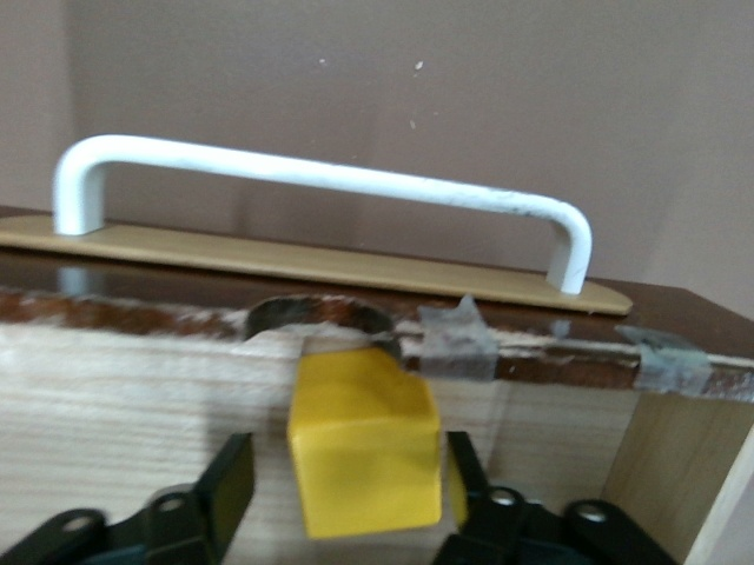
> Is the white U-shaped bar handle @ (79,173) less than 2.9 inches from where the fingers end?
no
